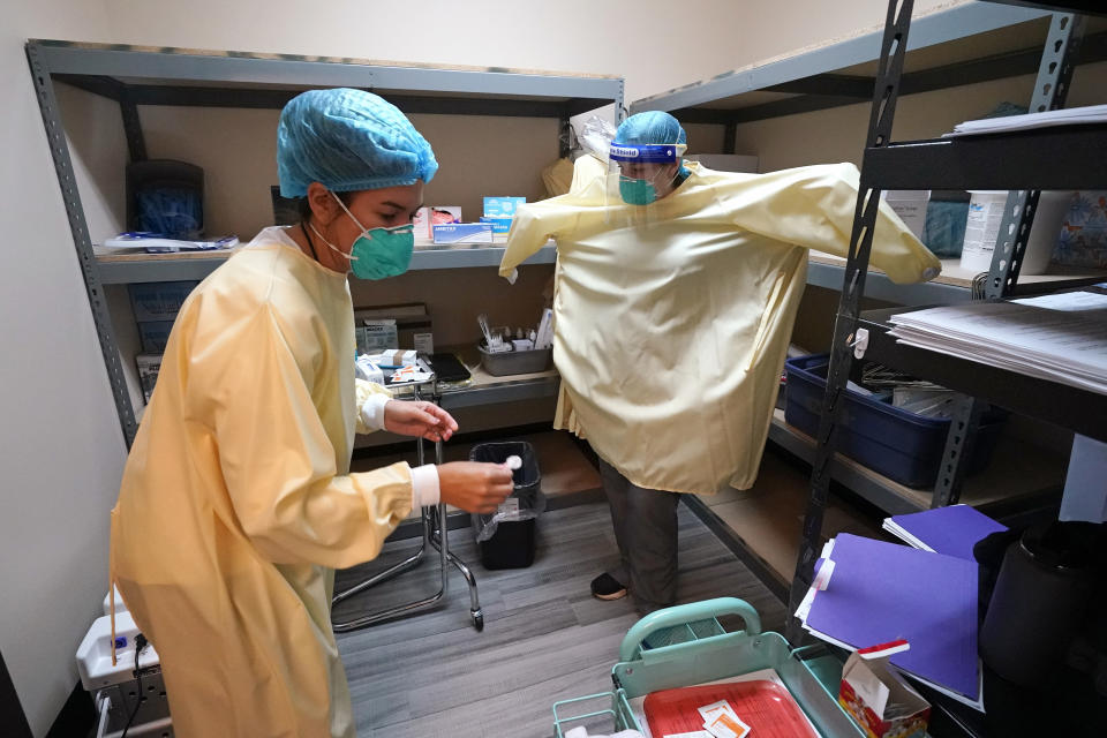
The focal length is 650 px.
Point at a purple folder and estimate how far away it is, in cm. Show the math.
Pixel: (904, 609)
Edges: (830, 558), (976, 650)
Span in pixels = √((976 − 830)² + (650 − 558)²) = 173 px
Actual span ≈ 23.5 cm
Depth = focal length × actual span ÷ span in pixels = 650 × 23.5 ÷ 173 = 88.3 cm
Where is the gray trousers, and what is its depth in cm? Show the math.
Pixel: (644, 540)
Edges: (602, 459), (660, 608)
Span in pixels = √((660 − 602)² + (608 − 459)²) = 160 px
Actual span ≈ 44.2 cm
Depth = focal length × actual span ÷ span in pixels = 650 × 44.2 ÷ 160 = 179.6 cm
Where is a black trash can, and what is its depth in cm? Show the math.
Pixel: (514, 512)
Edges: (506, 567), (514, 441)
Span in pixels = √((514 − 506)² + (567 − 441)²) = 126 px
Actual span ≈ 39.9 cm
Depth = focal length × actual span ÷ span in pixels = 650 × 39.9 ÷ 126 = 205.8 cm
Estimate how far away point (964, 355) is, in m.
0.742
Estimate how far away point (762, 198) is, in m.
1.444
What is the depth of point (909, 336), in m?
0.800
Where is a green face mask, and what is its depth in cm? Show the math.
Pixel: (377, 249)
Edges: (311, 228), (411, 257)
Span in pixels = √((411 − 311)² + (257 − 228)²) = 104 px
Actual span ≈ 17.7 cm
Depth = focal length × actual span ÷ span in pixels = 650 × 17.7 ÷ 104 = 110.6 cm
